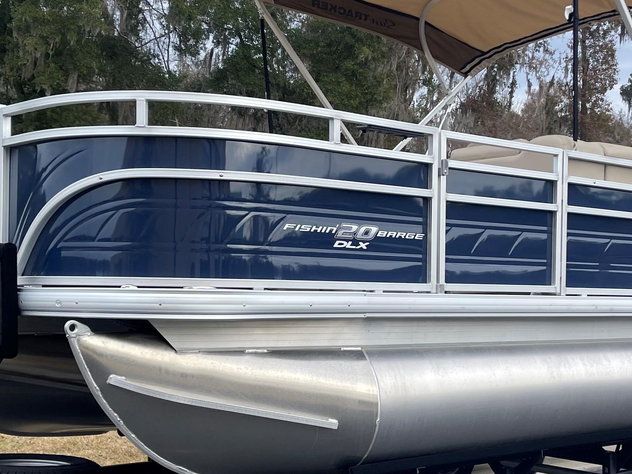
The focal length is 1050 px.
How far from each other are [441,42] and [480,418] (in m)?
4.41

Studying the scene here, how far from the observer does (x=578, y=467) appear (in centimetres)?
758

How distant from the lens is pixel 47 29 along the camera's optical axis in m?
22.9

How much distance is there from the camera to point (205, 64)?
2654 cm

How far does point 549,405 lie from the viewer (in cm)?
499

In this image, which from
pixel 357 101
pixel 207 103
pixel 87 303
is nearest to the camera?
pixel 87 303

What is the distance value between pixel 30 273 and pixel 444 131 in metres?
1.87

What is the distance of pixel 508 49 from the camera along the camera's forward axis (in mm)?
8548

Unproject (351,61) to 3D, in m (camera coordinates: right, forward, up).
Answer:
(0.78, 22.91, 3.74)

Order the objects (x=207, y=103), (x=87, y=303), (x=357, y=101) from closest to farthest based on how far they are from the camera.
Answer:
(x=87, y=303)
(x=207, y=103)
(x=357, y=101)

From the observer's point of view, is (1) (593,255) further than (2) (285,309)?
Yes

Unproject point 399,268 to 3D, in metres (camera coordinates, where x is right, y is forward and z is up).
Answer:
(0.38, 4.71, -0.14)

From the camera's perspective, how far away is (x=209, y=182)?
4.21 m

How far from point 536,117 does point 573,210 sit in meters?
26.0

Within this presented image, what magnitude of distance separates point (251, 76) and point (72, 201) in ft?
69.2

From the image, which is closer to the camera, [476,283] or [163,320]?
[163,320]

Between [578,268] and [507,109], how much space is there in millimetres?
24791

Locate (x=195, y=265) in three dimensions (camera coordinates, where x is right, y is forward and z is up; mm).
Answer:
(-468, 4187, -115)

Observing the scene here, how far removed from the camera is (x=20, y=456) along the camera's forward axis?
17.3 feet

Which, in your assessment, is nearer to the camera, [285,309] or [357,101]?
[285,309]

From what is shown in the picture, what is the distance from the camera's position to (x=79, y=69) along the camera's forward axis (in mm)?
23278

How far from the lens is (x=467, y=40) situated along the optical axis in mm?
8491

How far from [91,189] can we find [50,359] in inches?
44.2
